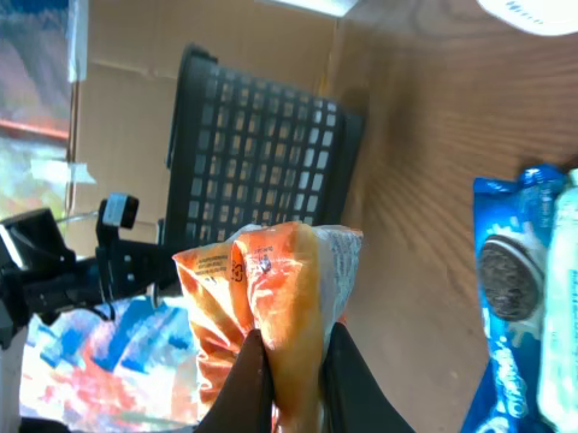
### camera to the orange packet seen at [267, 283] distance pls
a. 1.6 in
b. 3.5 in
b

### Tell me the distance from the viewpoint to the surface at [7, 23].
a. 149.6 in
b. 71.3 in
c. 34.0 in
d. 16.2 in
c

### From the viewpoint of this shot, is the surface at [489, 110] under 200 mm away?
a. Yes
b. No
b

